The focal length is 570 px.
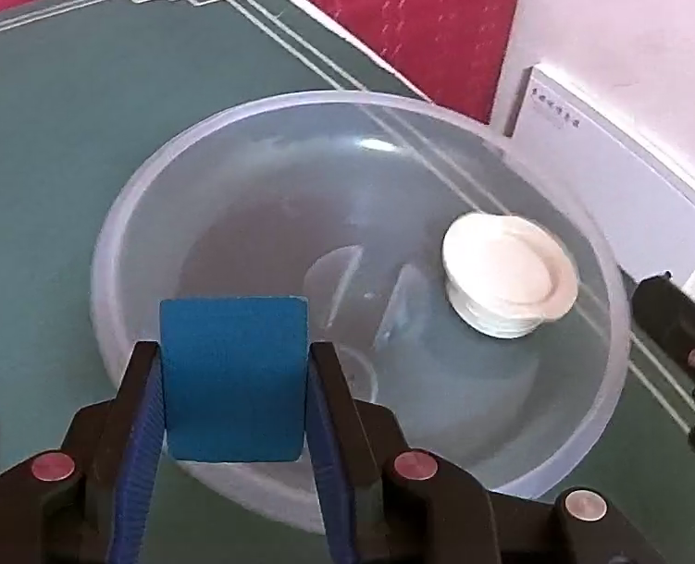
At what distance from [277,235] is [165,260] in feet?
0.185

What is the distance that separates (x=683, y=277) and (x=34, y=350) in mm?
871

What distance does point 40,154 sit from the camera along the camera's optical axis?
289 millimetres

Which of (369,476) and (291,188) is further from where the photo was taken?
(291,188)

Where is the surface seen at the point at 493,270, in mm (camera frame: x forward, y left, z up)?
(251, -66, 4)

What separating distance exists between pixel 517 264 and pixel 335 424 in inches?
7.30

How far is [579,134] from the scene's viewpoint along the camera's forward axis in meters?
0.851

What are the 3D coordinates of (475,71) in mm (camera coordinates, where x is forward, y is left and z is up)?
(869, -218, 333)

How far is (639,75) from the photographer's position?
0.731 m

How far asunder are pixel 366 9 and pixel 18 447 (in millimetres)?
626

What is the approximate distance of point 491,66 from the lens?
2.917ft

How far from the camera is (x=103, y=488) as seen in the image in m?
0.069

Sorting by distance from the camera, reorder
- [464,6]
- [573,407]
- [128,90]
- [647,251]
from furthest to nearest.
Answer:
1. [647,251]
2. [464,6]
3. [128,90]
4. [573,407]

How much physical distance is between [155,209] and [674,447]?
265mm

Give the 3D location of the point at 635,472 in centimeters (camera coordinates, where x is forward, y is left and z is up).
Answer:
(22.1, -13.0, -8.6)

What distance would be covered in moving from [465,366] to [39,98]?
0.307 meters

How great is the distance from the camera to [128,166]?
29.2 cm

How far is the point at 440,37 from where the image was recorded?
0.758 meters

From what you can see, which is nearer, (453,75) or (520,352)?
(520,352)

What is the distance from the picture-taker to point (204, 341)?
111 millimetres

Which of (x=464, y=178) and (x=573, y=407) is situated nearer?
(x=573, y=407)

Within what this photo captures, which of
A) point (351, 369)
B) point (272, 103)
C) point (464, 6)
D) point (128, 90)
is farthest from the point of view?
point (464, 6)

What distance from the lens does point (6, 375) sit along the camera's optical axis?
0.676 ft
